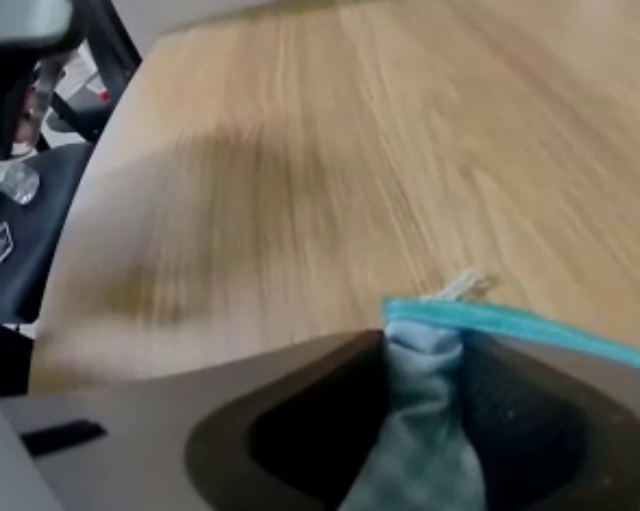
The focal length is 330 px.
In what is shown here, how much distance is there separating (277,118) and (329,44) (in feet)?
0.312

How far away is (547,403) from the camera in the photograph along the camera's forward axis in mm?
64

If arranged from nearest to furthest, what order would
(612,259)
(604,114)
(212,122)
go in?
(612,259), (604,114), (212,122)

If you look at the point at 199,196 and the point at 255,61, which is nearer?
the point at 199,196

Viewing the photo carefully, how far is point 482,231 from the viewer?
0.429 feet

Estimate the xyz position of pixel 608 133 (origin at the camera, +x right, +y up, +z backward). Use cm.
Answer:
(16.1, 6.3, -12.9)

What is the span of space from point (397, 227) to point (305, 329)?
0.189 ft

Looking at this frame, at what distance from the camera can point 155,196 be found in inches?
7.72

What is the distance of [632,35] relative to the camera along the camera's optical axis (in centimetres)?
15.9

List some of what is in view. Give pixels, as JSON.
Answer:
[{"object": "pouch", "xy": [408, 490]}]

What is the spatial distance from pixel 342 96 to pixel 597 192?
0.163m

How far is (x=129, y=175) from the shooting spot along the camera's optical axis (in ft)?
0.699

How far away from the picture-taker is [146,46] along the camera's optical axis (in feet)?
1.140

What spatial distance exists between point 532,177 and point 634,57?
181mm

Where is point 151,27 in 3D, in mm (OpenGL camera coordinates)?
(-216, 247, -327)

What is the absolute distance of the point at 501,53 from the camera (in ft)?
0.600

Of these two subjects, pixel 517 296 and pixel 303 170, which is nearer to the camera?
pixel 517 296

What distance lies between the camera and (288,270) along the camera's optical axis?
0.490 ft
